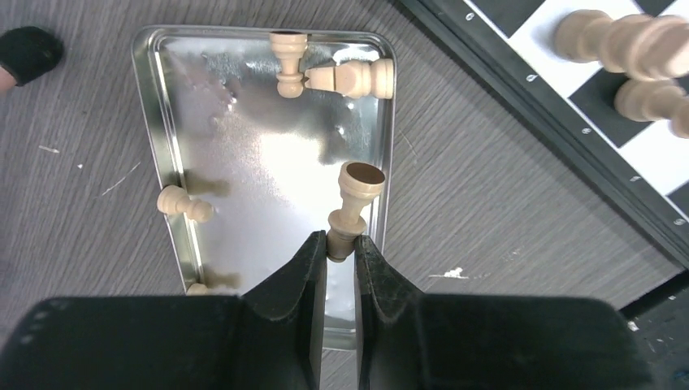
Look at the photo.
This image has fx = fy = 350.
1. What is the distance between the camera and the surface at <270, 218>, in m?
Roughly 0.207 metres.
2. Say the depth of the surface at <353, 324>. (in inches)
Roughly 9.6 inches.
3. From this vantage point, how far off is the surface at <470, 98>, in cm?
Roughly 16.7 centimetres.
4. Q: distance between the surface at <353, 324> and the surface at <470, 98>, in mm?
Roughly 164 millimetres.
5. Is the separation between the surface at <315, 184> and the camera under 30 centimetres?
Yes.
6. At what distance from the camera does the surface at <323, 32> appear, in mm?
Roughly 153 millimetres.
